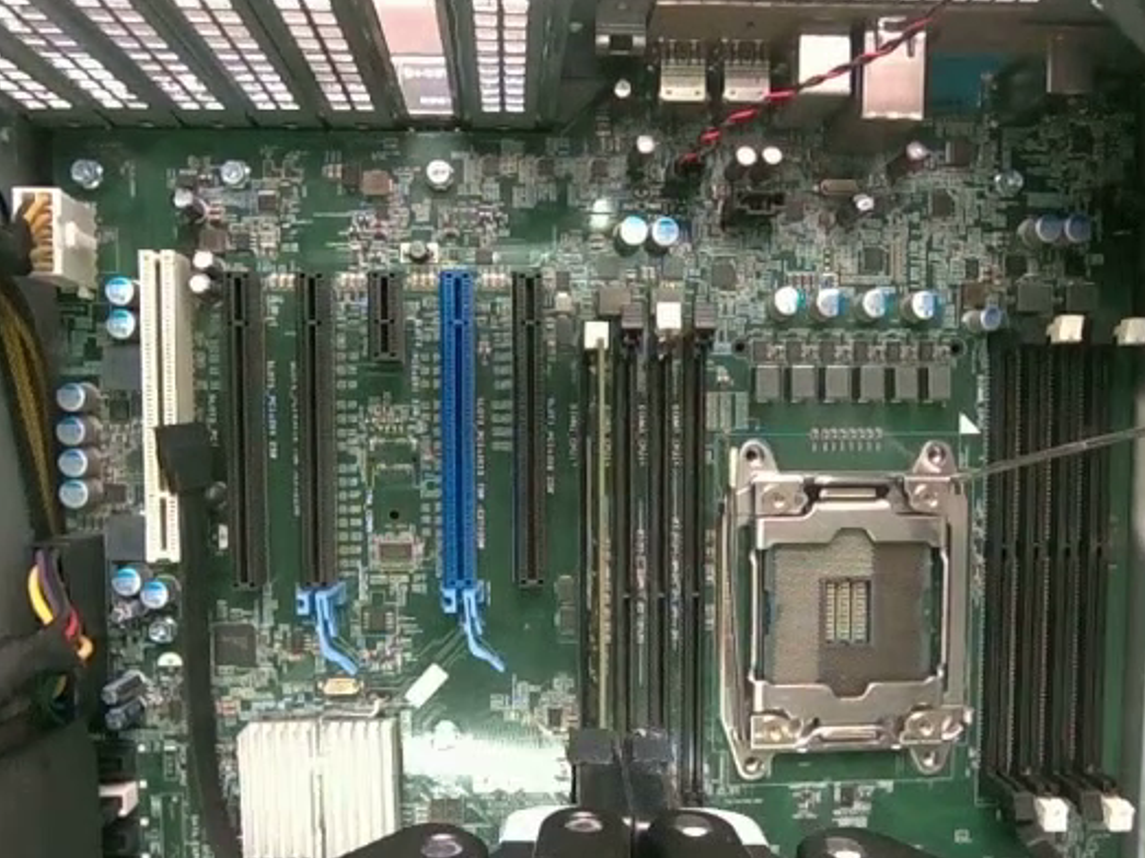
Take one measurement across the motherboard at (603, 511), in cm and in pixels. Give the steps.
Real span ≈ 31.7 cm
Edges: (77, 525), (1123, 498)
Apparent span = √((1123 − 77)² + (525 − 498)²) = 1046 px
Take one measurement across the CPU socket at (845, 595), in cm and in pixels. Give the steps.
Real span ≈ 8.4 cm
Edges: (845, 473), (845, 749)
Apparent span = 749 − 473 = 276 px
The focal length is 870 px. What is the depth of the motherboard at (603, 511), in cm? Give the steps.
Depth = focal length × real span ÷ apparent span = 870 × 31.7 ÷ 1046 = 26.4 cm
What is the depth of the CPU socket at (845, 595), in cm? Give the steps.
Depth = focal length × real span ÷ apparent span = 870 × 8.4 ÷ 276 = 26.5 cm
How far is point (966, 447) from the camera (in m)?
0.263
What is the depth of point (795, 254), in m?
0.258
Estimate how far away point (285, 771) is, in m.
0.248
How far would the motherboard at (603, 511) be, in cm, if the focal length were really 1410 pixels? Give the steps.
Depth = focal length × real span ÷ apparent span = 1410 × 31.7 ÷ 1046 = 42.7 cm
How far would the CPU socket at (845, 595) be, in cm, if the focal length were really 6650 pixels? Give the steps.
Depth = focal length × real span ÷ apparent span = 6650 × 8.4 ÷ 276 = 202.4 cm
